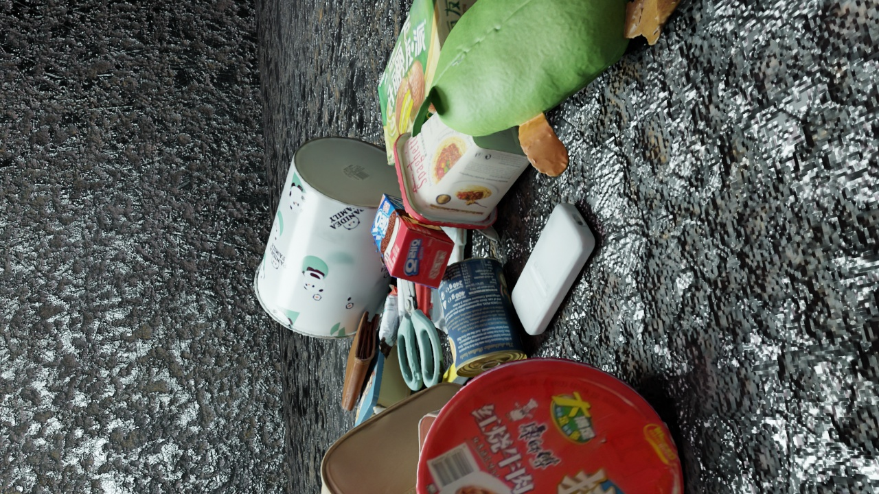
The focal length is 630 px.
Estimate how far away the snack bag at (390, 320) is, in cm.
90.1
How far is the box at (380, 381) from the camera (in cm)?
93.9
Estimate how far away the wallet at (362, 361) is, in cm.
96.0
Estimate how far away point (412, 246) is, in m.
0.71
